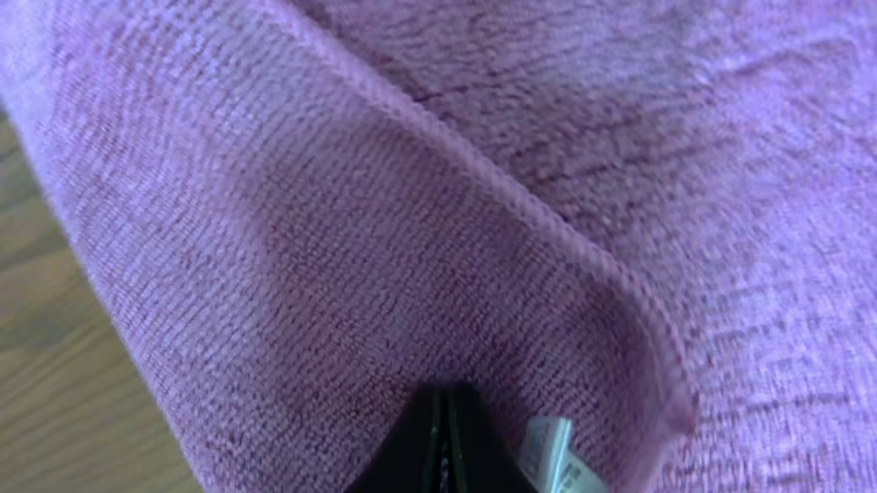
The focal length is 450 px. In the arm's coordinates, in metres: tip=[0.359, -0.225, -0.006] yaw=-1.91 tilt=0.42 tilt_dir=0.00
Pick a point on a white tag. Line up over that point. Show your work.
White tag: at (561, 459)
Going straight down, the gripper lands at: (439, 402)
Gap right in the image ≈ 0.026 m
Gap up in the image ≈ -0.010 m
Image right, in the arm's axes = (cos(yaw), sin(yaw)) = (cos(-1.91), sin(-1.91)) = (-0.333, -0.943)
Image up, in the arm's axes = (-sin(yaw), cos(yaw)) = (0.943, -0.333)
Move = gap right * image right + gap up * image up = 0.026 * (-0.333, -0.943) + (-0.010) * (0.943, -0.333) = (-0.018, -0.021) m
Goal = tip + move = (0.359, -0.225) + (-0.018, -0.021) = (0.341, -0.246) m
Length of the move = sqrt((-0.018)^2 + (-0.021)^2) = 0.028 m
Lined up to begin with (within 0.02 m)? 0.028 >= 0.02, so no
